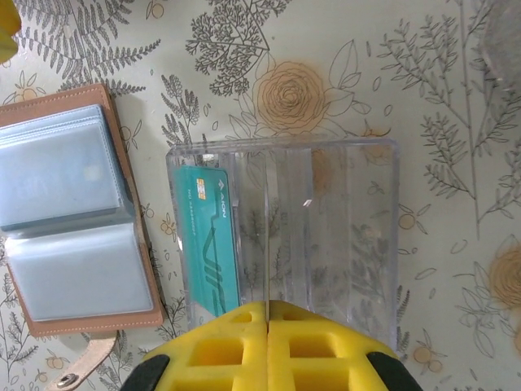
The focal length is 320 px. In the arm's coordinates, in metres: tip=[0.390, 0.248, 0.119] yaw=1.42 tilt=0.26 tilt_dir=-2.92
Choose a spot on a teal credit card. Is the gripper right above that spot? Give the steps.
Teal credit card: pixel (207, 244)
Where the gripper would land: (280, 220)
Gap right in the picture ~ -0.039 m
Gap up in the picture ~ -0.007 m
Picture right, in the arm's axes = (cos(yaw), sin(yaw)) = (cos(1.42), sin(1.42)) = (0.150, 0.989)
Picture up, in the arm's axes = (-sin(yaw), cos(yaw)) = (-0.989, 0.150)
Move = gap right * picture right + gap up * picture up = -0.039 * (0.150, 0.989) + (-0.007) * (-0.989, 0.150) = (0.001, -0.040) m
Goal = tip + move = (0.390, 0.248) + (0.001, -0.040) = (0.391, 0.208) m
Distance to move = sqrt(0.001**2 + (-0.040)**2) = 0.040 m
Lined up (within 0.02 m)? 0.040 >= 0.02, so no
